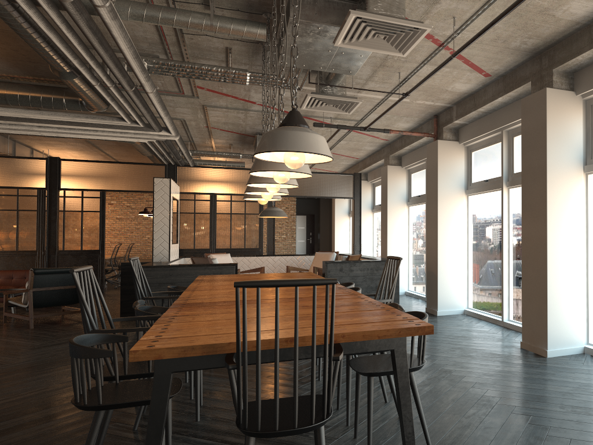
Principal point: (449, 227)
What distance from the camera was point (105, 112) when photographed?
7.30 m

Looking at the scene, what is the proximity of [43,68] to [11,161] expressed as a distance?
202 inches

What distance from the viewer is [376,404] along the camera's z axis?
11.2ft

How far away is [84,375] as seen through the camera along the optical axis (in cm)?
207

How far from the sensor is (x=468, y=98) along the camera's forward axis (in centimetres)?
663

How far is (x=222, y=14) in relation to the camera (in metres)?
4.14

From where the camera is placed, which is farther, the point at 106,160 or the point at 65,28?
the point at 106,160

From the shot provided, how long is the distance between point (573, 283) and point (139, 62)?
4.52 metres

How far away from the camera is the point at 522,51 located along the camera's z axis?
4.99m

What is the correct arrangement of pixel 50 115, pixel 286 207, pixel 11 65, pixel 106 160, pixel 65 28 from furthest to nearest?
pixel 286 207, pixel 106 160, pixel 50 115, pixel 11 65, pixel 65 28

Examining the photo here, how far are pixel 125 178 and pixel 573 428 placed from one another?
33.5 feet

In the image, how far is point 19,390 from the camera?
3743 mm

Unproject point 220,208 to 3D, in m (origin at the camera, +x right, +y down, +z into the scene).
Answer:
(-5.41, -0.45, 11.40)

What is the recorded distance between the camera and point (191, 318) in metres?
2.33

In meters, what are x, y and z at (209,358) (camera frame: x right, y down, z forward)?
(-0.99, 0.54, 1.99)

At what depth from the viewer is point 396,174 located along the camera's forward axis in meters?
9.98

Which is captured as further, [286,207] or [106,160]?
[286,207]

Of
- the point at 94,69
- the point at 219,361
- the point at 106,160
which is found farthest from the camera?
the point at 106,160

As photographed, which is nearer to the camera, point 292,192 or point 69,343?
point 69,343

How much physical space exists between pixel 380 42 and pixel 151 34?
7.91 ft

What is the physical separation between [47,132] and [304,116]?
3.67m

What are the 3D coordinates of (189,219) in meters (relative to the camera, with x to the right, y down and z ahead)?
(-6.01, -0.19, 11.12)

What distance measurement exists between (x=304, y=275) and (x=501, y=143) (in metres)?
3.10
